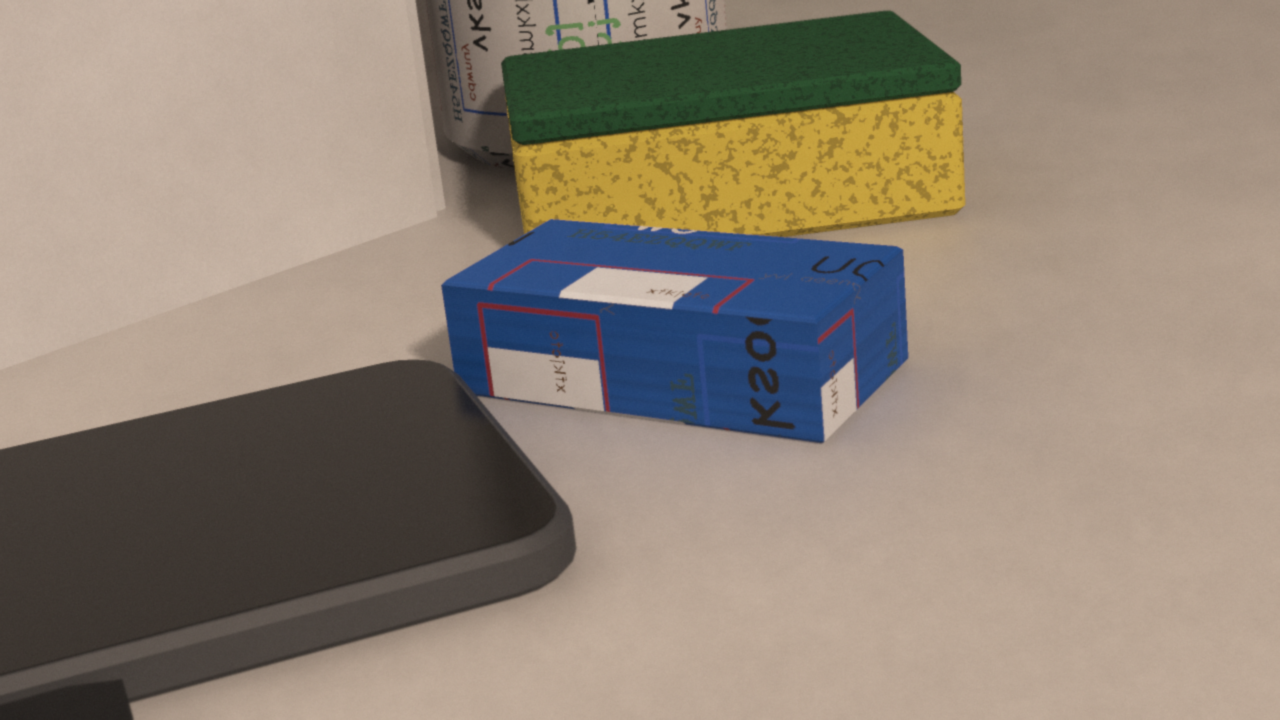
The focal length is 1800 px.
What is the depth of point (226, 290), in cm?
37.0
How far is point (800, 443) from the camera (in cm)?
27.4
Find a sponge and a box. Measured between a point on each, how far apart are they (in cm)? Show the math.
Sponge: at (741, 129), depth ~ 35.5 cm
Box: at (682, 325), depth ~ 27.6 cm
Difference in the image plane ~ 4.2 cm
Depth difference = 35.5 - 27.6 = 7.9 cm
Distance = sqrt(difference in the image plane**2 + depth difference**2) = sqrt(4.2**2 + 7.9**2) = 8.9 cm
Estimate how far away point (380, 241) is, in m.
0.391
